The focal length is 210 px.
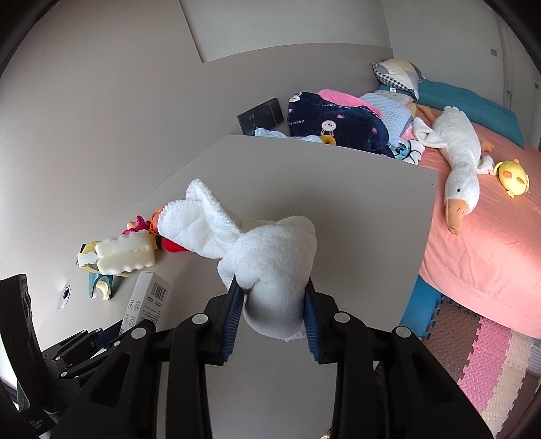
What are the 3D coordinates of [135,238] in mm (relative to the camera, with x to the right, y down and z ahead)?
(-177, 14, 226)

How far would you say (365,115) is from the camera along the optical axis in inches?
17.37

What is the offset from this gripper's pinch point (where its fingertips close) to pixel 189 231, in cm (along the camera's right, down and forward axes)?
(-5.7, -3.4, 0.6)

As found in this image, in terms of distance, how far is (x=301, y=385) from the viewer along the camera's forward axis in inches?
4.88

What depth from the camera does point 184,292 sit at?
208 mm

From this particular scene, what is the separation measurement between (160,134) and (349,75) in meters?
1.039

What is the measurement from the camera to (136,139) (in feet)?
1.096

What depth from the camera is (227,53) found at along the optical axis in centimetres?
38.5

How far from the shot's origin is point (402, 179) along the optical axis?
240 mm

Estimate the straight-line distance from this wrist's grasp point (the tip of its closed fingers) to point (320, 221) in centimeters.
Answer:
12.3

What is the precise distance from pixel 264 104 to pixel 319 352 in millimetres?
635

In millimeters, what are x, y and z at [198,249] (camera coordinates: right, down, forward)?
(-52, 15, 141)

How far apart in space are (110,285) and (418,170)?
0.478 metres

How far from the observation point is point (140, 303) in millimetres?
160

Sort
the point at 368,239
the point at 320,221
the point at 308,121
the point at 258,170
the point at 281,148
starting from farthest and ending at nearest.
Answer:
the point at 308,121, the point at 281,148, the point at 258,170, the point at 320,221, the point at 368,239

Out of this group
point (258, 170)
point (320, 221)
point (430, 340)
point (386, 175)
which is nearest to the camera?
point (320, 221)

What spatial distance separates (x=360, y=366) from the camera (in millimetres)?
50

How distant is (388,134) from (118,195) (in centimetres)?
67.0

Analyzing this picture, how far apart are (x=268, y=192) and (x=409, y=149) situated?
66.6 cm

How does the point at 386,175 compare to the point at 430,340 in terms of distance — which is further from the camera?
the point at 430,340

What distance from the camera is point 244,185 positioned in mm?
315

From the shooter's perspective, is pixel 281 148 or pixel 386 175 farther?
pixel 281 148

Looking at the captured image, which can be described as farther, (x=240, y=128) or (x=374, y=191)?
(x=240, y=128)

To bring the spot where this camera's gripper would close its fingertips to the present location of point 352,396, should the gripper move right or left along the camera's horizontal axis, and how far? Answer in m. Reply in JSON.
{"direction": "right", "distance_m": 0.021}

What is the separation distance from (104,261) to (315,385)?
264 millimetres

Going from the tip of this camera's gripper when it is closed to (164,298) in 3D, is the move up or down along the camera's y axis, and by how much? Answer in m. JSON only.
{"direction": "down", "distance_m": 0.038}

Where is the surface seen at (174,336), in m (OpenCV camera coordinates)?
(-0.036, 0.041, 0.064)
